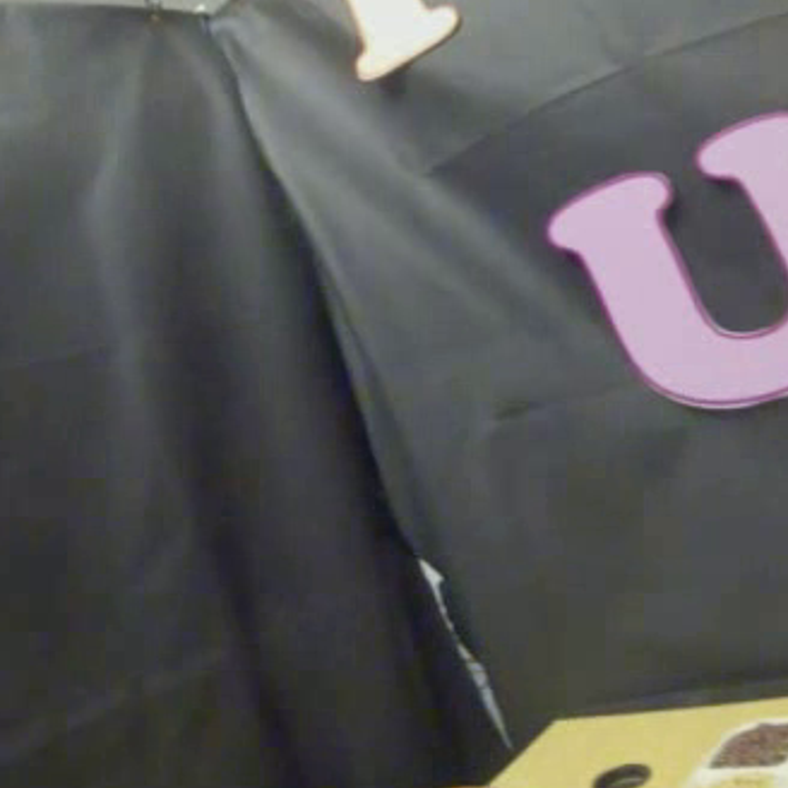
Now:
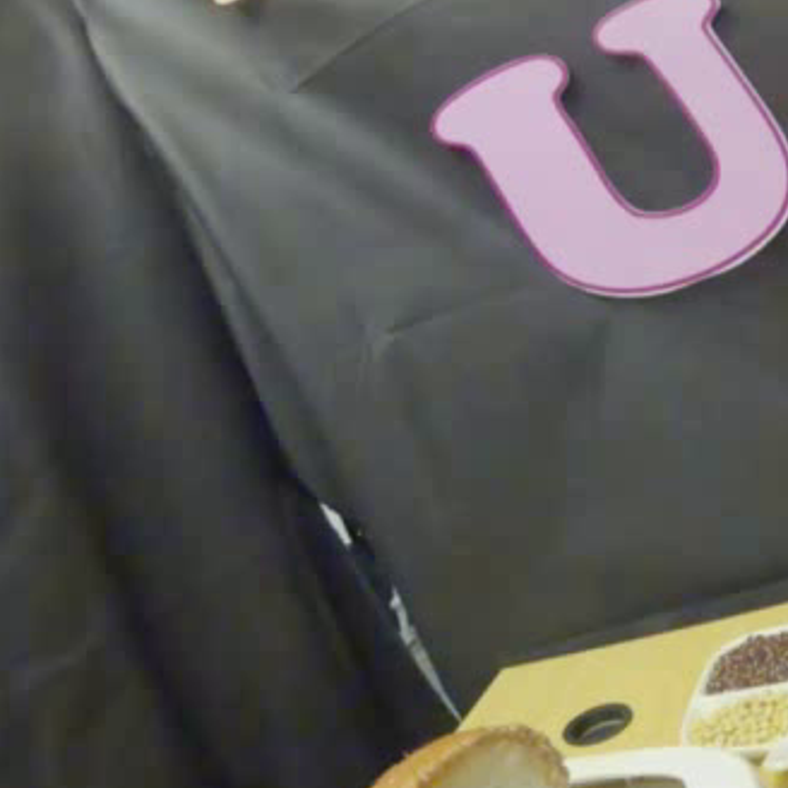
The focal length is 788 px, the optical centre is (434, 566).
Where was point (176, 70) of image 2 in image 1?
[320, 142]
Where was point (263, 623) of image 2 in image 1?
[356, 659]
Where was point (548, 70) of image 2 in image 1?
[654, 188]
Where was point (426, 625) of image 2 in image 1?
[498, 678]
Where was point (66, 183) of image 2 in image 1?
[220, 251]
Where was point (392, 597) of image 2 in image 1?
[471, 651]
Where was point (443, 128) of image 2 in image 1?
[556, 233]
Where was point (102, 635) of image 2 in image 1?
[220, 659]
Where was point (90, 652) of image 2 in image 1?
[208, 672]
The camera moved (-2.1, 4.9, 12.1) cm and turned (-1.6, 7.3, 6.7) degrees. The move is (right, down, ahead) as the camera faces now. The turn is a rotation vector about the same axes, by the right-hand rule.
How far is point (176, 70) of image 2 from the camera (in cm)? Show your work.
Match in image 1: (320, 142)
Lens distortion: too large to triangulate
Depth by eye ~ 77.5 cm
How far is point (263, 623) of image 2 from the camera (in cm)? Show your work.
Match in image 1: (356, 659)
Lens distortion: too large to triangulate
Depth by eye ~ 75.6 cm
